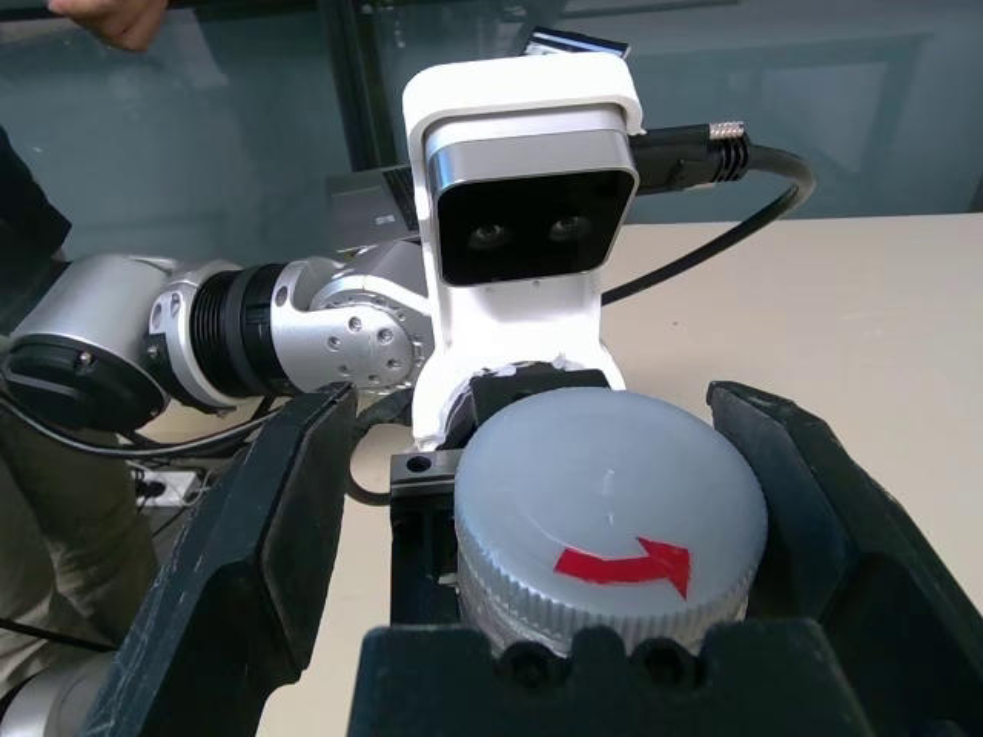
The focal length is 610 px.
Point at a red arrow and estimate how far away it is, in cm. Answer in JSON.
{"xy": [622, 567], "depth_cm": 9.2}
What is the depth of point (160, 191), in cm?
122.9
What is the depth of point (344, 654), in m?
0.281
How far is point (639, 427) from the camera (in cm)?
11.4
